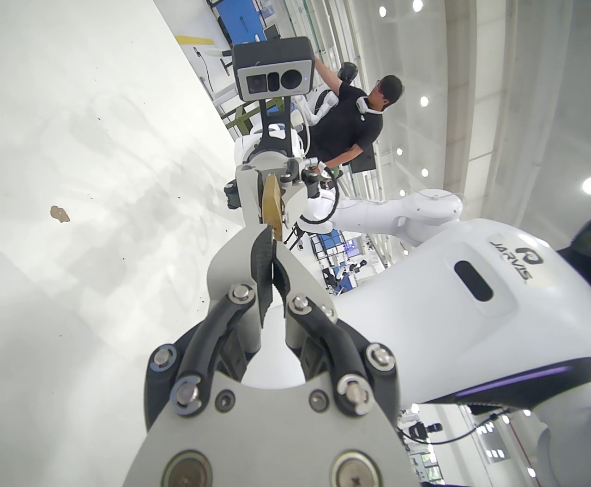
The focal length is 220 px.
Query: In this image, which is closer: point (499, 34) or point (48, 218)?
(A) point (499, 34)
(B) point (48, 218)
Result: B
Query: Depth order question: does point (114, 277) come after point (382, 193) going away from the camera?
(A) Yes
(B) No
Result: B
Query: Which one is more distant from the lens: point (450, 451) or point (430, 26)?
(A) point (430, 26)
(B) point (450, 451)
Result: B
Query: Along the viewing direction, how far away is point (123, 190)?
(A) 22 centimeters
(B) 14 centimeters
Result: A
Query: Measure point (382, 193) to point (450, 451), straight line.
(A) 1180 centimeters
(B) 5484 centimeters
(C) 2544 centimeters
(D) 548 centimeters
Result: D
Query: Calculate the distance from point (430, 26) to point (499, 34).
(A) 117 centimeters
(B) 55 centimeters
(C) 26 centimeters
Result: A
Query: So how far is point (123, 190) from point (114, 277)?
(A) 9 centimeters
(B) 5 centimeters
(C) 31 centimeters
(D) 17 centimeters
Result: A
